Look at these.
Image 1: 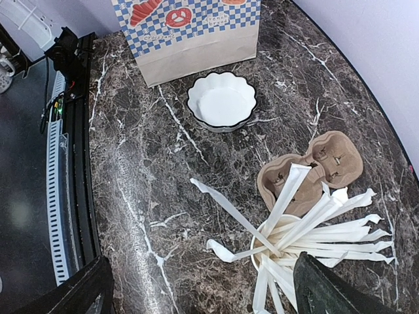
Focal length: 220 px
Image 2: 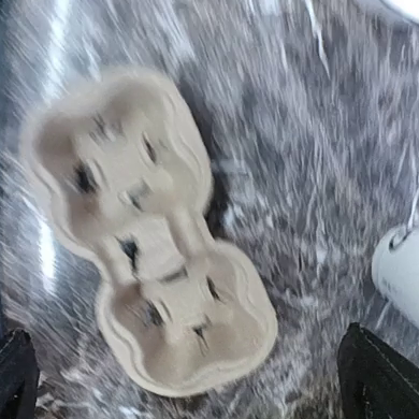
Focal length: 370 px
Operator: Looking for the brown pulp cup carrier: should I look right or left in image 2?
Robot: left
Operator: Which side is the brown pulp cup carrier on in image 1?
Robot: right
